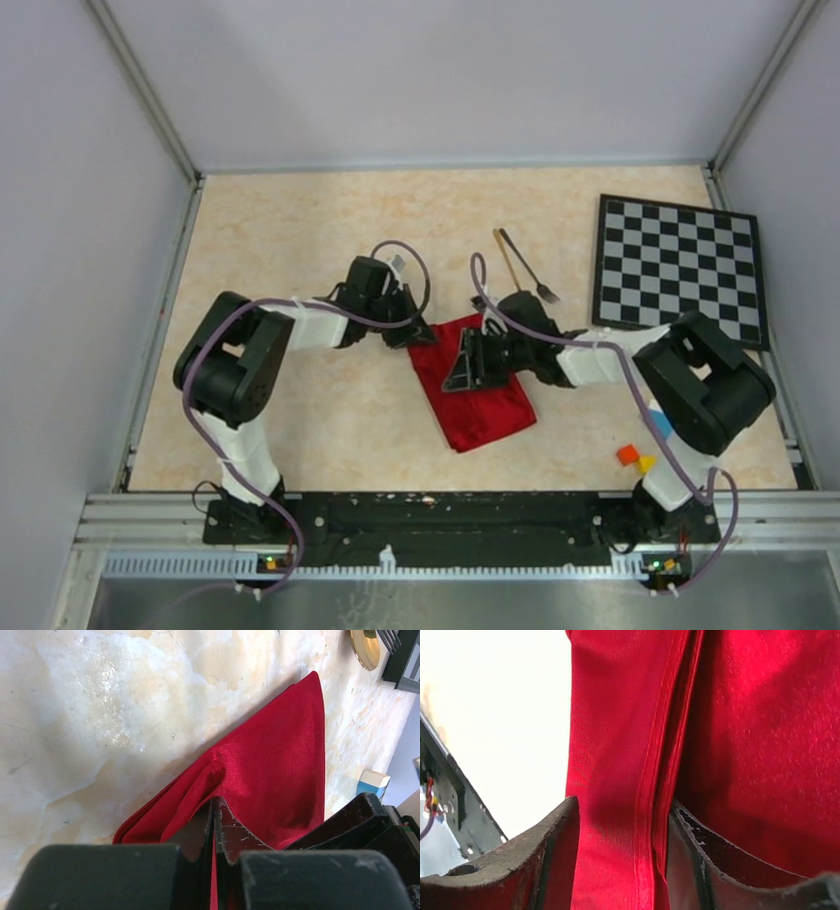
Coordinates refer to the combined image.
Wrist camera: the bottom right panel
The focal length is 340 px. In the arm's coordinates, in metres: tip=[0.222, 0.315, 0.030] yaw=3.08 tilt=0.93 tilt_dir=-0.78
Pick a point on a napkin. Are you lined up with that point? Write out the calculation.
Napkin: pixel (808, 705)
Going straight down, the gripper lands at: (621, 802)
Gap right in the picture ≈ 0.065 m
Gap up in the picture ≈ 0.049 m
Picture right, in the arm's axes = (cos(yaw), sin(yaw)) = (cos(3.08), sin(3.08)) = (-0.998, 0.062)
Picture up, in the arm's axes = (-sin(yaw), cos(yaw)) = (-0.062, -0.998)
Move = gap right × picture right + gap up × picture up = 0.065 × (-0.998, 0.062) + 0.049 × (-0.062, -0.998) = (-0.068, -0.045) m
New position = tip + move = (0.222, 0.315) + (-0.068, -0.045) = (0.154, 0.270) m
Distance to move = √((-0.068)² + (-0.045)²) = 0.082 m
Lined up (within 0.02 m)? 0.082 ≥ 0.02, so no
